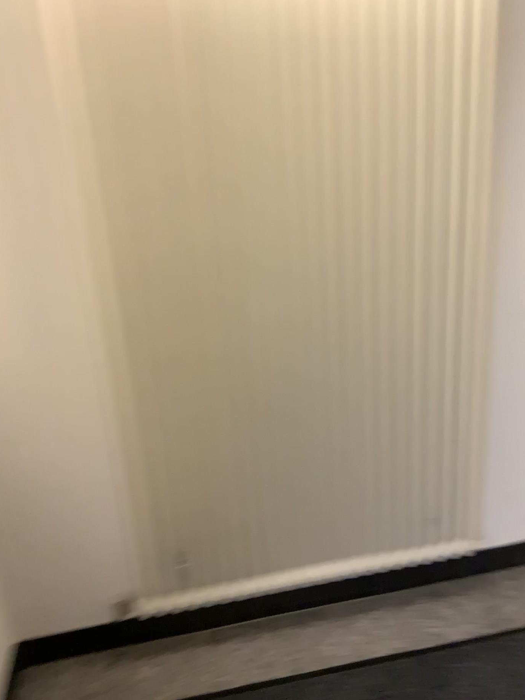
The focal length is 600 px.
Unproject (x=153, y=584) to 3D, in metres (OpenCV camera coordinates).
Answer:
(-0.32, 0.68, 1.76)

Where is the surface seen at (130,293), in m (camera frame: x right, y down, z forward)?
(-0.32, -0.14, 1.47)

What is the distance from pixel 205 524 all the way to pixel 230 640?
39 centimetres

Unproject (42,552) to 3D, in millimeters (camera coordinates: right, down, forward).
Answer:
(-622, 573, 1710)

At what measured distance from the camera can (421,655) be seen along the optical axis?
171 cm

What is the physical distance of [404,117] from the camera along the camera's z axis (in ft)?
4.70

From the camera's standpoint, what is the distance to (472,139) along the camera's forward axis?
1472mm

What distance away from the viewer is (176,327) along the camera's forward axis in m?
1.51

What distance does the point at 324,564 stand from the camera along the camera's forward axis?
1791mm

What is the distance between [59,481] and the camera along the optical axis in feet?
5.43

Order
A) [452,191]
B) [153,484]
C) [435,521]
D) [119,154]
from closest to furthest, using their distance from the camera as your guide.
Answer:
[119,154] < [452,191] < [153,484] < [435,521]

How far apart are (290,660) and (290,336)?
92 centimetres

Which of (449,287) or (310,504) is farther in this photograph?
(310,504)

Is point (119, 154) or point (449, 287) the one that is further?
point (449, 287)

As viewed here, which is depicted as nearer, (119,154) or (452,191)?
(119,154)

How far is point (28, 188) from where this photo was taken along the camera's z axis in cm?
141

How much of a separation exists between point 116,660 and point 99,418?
734mm

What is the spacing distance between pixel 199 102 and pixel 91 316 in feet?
1.93

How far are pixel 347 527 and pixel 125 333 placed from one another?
858 millimetres

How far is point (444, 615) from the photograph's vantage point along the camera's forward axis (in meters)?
1.84

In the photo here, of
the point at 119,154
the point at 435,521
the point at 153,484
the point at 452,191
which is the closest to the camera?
the point at 119,154

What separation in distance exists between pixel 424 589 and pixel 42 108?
176 centimetres

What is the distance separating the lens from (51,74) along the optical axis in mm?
1336
